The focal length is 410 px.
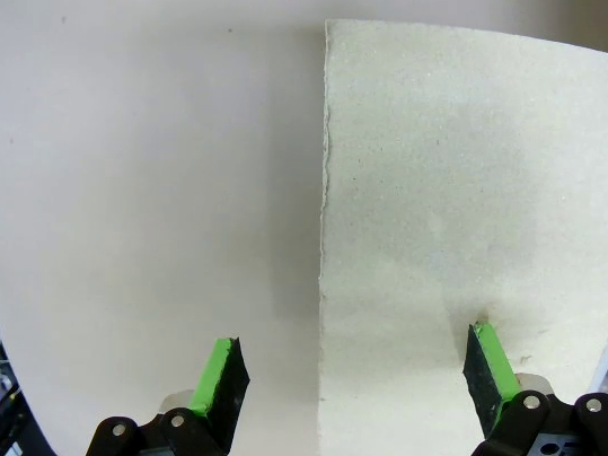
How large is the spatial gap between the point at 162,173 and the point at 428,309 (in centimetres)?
18.0

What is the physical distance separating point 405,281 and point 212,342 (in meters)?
0.19

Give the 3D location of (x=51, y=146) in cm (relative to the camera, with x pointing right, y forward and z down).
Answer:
(-17.6, 24.3, -5.5)

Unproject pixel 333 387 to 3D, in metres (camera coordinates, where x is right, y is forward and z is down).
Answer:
(0.011, 0.146, 0.060)

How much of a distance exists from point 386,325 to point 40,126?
0.26m

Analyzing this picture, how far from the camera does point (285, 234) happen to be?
24.6 centimetres

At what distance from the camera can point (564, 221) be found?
4.44 inches

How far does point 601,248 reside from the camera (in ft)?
0.37

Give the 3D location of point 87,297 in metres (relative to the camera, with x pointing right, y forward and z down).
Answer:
(-0.166, 0.281, 0.053)

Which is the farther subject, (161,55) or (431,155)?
(161,55)

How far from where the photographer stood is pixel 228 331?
27.4 cm

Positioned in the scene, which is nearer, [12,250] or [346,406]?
[346,406]

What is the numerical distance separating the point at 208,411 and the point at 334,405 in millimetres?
63

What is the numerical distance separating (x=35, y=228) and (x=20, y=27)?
5.91 inches

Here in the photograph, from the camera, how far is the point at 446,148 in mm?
111

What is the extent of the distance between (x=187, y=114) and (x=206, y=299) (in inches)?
4.76

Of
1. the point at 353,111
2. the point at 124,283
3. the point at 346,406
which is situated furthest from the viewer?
the point at 124,283

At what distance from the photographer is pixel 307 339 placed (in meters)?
0.27

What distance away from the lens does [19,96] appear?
9.18 inches

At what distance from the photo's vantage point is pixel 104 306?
0.923 feet

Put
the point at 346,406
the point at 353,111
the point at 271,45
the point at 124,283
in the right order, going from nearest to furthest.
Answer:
1. the point at 353,111
2. the point at 346,406
3. the point at 271,45
4. the point at 124,283

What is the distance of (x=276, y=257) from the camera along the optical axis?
0.25m
